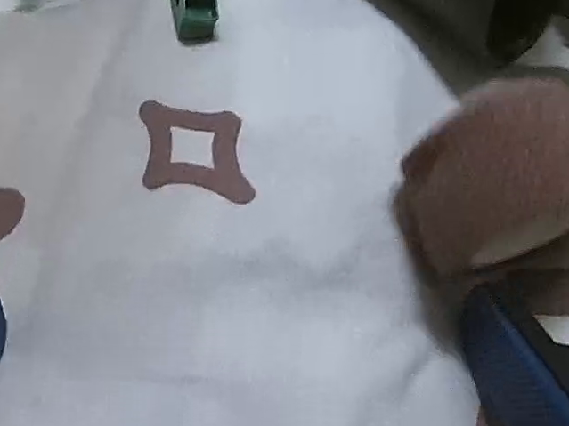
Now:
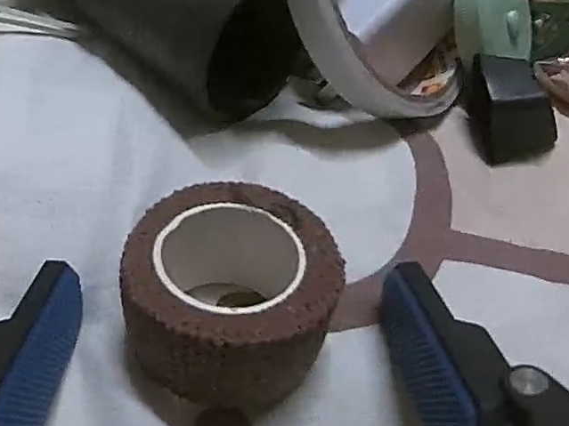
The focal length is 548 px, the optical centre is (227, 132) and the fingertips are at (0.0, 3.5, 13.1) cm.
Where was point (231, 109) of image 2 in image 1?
[504, 53]
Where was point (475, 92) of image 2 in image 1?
out of view
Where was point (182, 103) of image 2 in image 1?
[452, 45]
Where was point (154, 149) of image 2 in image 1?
[431, 98]
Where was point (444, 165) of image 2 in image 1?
out of view
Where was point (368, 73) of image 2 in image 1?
out of view
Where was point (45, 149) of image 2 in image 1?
[318, 103]
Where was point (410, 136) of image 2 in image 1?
out of view
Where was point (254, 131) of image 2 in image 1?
[527, 78]
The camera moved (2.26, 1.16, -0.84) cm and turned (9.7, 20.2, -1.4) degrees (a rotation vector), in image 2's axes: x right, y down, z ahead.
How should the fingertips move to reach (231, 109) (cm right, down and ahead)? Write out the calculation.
Same point in image 1: (504, 53)
Lens distortion: too large to triangulate
Estimated depth ≈ 16.0 cm
Right of the camera = (x - centre x) × depth / focal length = (231 - 227) × 16.0 / 548 = 0.1 cm
Down from the camera = (y - centre y) × depth / focal length = (109 - 132) × 16.0 / 548 = -0.7 cm
Offset = (right, down, depth) - fingertips = (0.1, -0.7, 16.0) - (0.0, 3.5, 13.1) = (0.1, -4.2, 2.9) cm
Is that point where the fingertips would close? no
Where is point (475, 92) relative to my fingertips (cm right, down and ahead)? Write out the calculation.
Same point in image 1: out of view, so can't triangulate
Estimated depth ≈ 17.0 cm
Right of the camera ≈ 8.3 cm
Down from the camera ≈ -1.3 cm
Offset = (right, down, depth) - fingertips = (8.3, -1.3, 17.0) - (0.0, 3.5, 13.1) = (8.3, -4.8, 3.9) cm
Is that point where the fingertips would close? no
